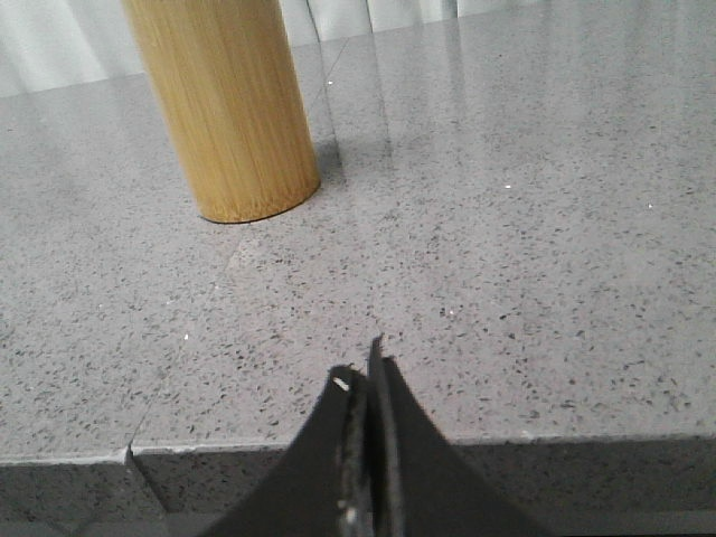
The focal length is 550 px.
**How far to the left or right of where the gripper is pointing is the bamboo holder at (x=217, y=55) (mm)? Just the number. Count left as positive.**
72

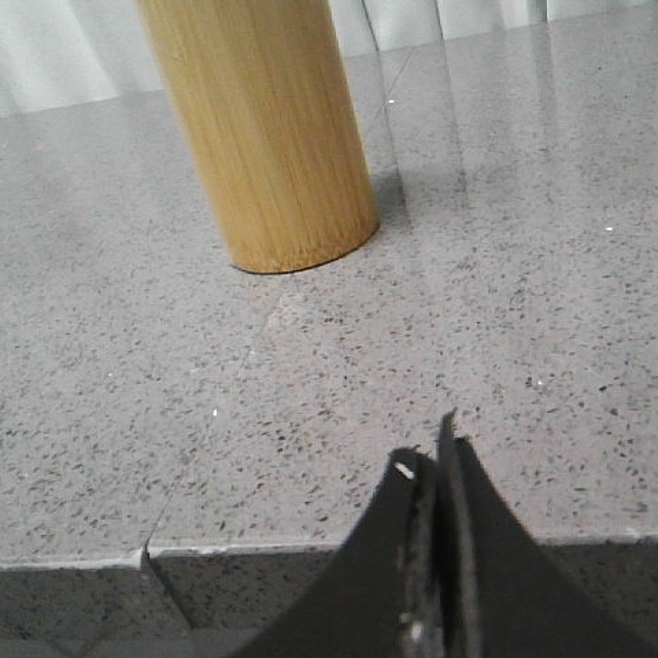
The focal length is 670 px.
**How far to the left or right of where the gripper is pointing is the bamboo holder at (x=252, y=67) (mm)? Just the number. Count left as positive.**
72

